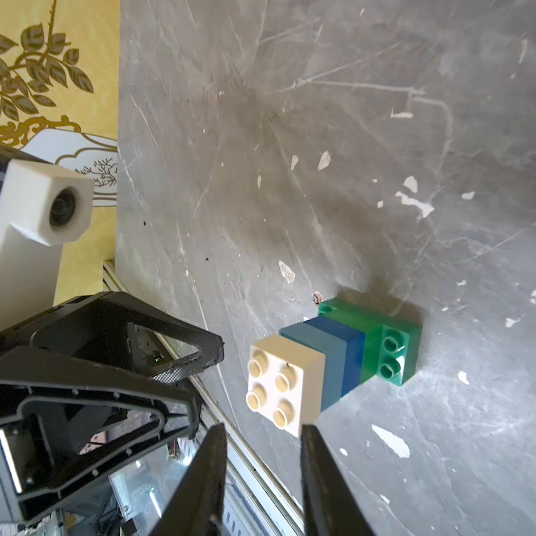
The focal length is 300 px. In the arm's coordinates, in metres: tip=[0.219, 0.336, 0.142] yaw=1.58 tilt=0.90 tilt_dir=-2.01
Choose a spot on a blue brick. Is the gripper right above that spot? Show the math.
Blue brick: at (352, 336)
Where the gripper would land: (417, 347)
Error right in the picture: about -0.019 m
Error up in the picture: about 0.009 m
Picture right, in the arm's axes = (cos(yaw), sin(yaw)) = (cos(1.58), sin(1.58)) = (-0.009, 1.000)
Picture up, in the arm's axes = (-sin(yaw), cos(yaw)) = (-1.000, -0.009)
Move = error right * picture right + error up * picture up = -0.019 * (-0.009, 1.000) + 0.009 * (-1.000, -0.009) = (-0.009, -0.019) m
Target = tip + move = (0.219, 0.336) + (-0.009, -0.019) = (0.210, 0.317) m
Length of the move = sqrt((-0.009)^2 + (-0.019)^2) = 0.021 m
Lined up (within 0.02 m)? 0.021 >= 0.02, so no
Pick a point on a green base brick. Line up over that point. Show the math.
Green base brick: at (394, 336)
Where the gripper would land: (417, 347)
Error right in the picture: about -0.009 m
Error up in the picture: about 0.006 m
Picture right, in the arm's axes = (cos(yaw), sin(yaw)) = (cos(1.58), sin(1.58)) = (-0.009, 1.000)
Picture up, in the arm's axes = (-sin(yaw), cos(yaw)) = (-1.000, -0.009)
Move = error right * picture right + error up * picture up = -0.009 * (-0.009, 1.000) + 0.006 * (-1.000, -0.009) = (-0.006, -0.009) m
Target = tip + move = (0.219, 0.336) + (-0.006, -0.009) = (0.213, 0.327) m
Length of the move = sqrt((-0.006)^2 + (-0.009)^2) = 0.011 m
Lined up before the move (within 0.02 m)? 0.011 < 0.02, so yes
